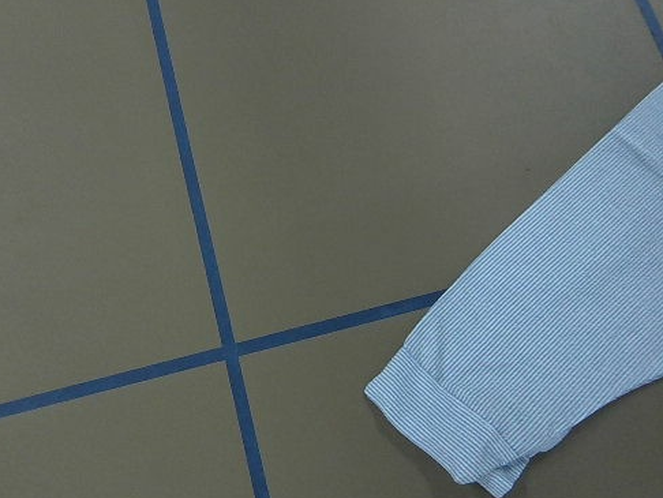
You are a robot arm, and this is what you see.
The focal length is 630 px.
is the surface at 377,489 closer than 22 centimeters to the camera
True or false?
false
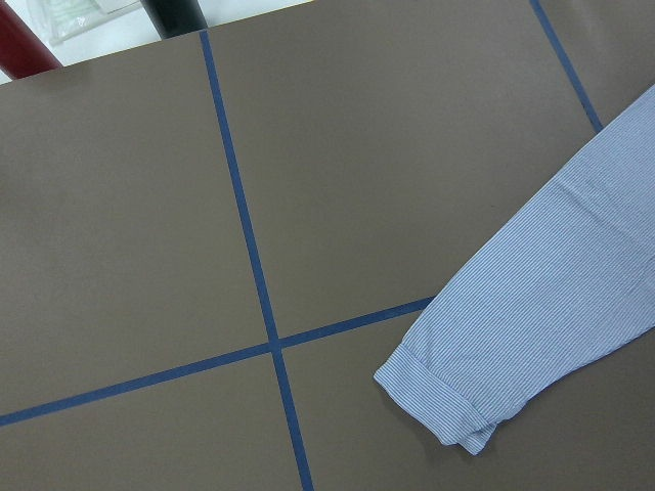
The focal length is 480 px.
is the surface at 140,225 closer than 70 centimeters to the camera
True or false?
true
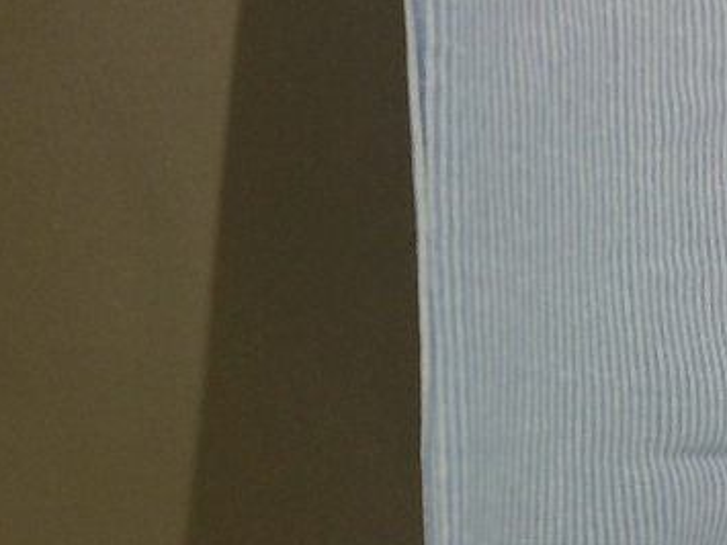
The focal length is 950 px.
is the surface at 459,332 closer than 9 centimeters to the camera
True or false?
false
